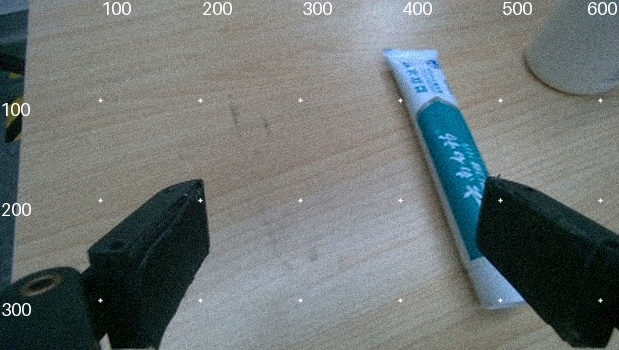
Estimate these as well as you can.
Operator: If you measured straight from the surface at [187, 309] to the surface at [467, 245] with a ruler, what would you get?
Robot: 15.8 centimeters.
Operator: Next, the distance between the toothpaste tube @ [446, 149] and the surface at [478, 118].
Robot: 6.4 centimeters.
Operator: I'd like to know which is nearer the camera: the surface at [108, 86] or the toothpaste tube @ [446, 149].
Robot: The toothpaste tube @ [446, 149].
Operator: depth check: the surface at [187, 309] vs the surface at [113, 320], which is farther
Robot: The surface at [187, 309].
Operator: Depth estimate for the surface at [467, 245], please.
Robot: 17.2 centimeters.
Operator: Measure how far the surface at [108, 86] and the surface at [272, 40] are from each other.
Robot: 14.0 centimeters.
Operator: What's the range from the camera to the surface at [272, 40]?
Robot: 28.0 centimeters.
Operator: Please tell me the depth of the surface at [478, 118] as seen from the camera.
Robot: 23.8 centimeters.
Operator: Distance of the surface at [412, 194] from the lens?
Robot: 20.7 centimeters.
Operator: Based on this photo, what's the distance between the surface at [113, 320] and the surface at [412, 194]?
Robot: 18.1 centimeters.
